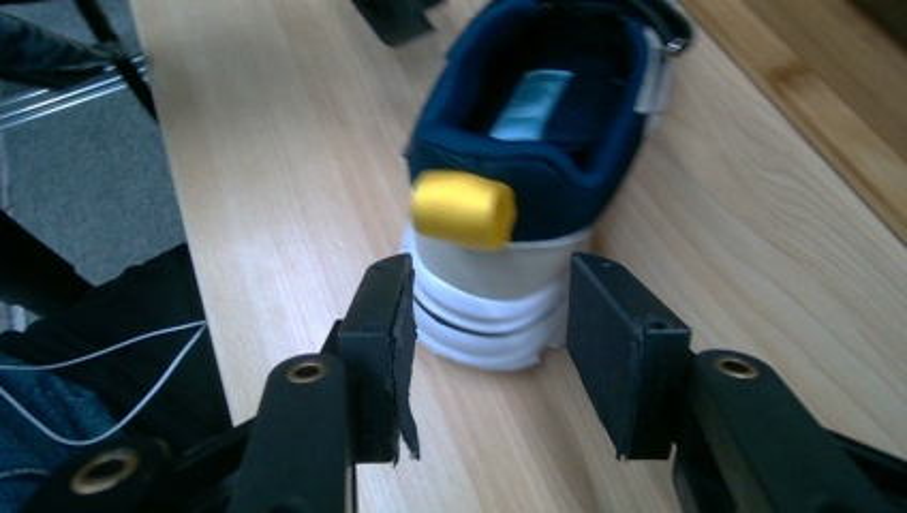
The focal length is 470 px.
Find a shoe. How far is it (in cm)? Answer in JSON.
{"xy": [546, 101], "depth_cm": 15.8}
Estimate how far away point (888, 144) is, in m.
0.23
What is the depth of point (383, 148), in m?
0.24
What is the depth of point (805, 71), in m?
0.24
